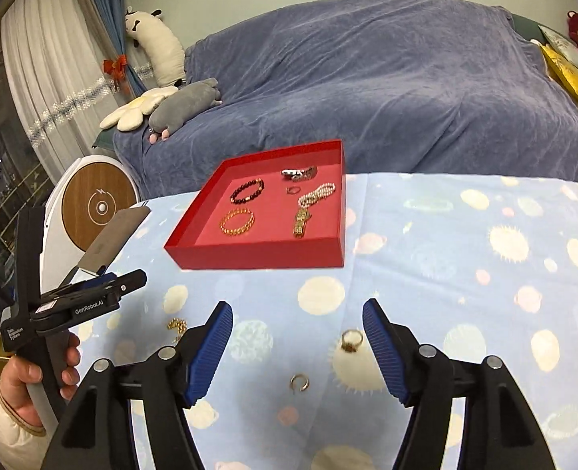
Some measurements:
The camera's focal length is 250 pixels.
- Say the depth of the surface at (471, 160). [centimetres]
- Looks like 61.4 centimetres.
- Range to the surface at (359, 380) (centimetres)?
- It's about 18.0 centimetres away.
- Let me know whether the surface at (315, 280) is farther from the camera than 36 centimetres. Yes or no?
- No
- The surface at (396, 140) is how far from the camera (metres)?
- Estimated at 0.685 metres.
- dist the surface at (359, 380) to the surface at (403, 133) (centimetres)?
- 72.5 centimetres or so.
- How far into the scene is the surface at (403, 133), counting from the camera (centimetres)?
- It's roughly 66.7 centimetres from the lens.
